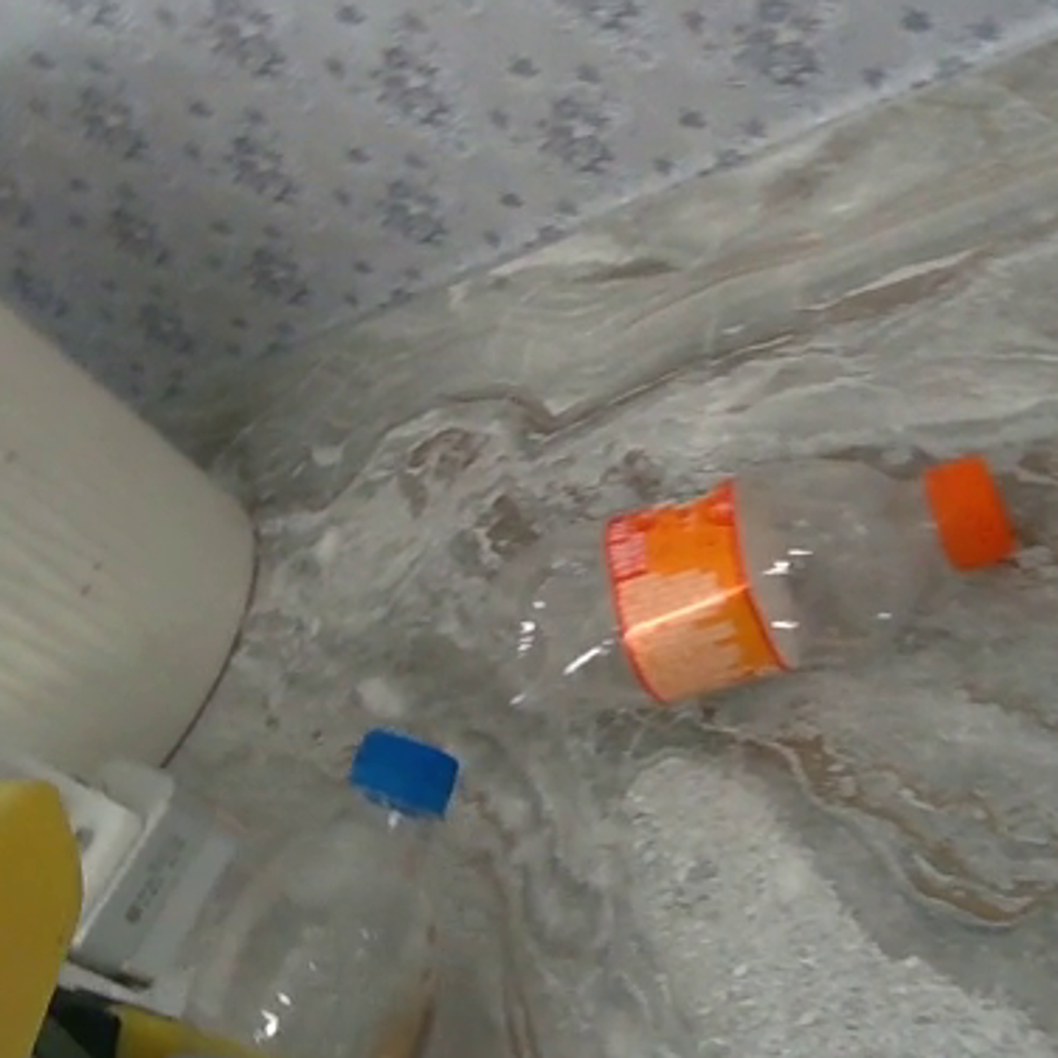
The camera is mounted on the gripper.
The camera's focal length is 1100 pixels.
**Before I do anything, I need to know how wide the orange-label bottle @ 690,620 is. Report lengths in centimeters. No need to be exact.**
4 centimeters

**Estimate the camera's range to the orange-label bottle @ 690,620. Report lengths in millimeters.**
310 millimeters

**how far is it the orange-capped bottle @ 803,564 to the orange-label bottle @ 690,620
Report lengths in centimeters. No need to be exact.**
4 centimeters

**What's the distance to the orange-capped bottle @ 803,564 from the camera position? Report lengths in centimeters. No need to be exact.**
30 centimeters

